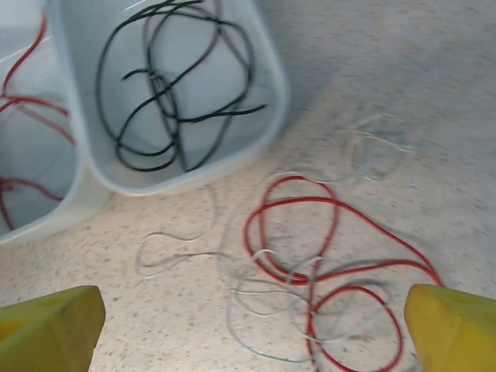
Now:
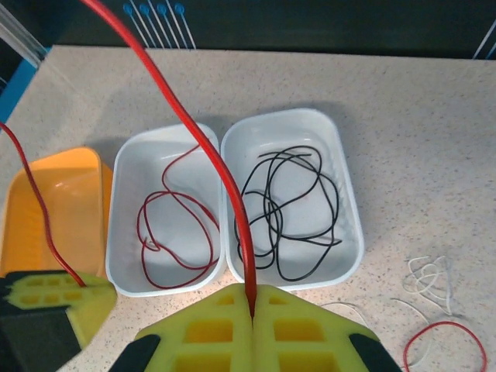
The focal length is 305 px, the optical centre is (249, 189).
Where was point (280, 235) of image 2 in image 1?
[179, 121]
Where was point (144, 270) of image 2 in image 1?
[5, 217]
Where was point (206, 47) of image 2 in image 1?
out of view
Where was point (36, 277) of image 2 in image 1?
out of view
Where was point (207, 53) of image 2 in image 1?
out of view
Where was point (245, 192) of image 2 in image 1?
[122, 77]
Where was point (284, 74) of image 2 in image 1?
out of view
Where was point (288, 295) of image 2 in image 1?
on the gripper
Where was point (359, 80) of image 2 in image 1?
out of view
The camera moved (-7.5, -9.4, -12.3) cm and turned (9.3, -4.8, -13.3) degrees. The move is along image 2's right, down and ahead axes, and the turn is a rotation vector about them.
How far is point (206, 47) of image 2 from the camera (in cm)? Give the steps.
Match in image 1: out of view, so can't triangulate
Estimated depth ~ 60.6 cm
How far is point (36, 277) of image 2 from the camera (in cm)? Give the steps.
Match in image 1: out of view, so can't triangulate
Estimated depth ~ 21.1 cm
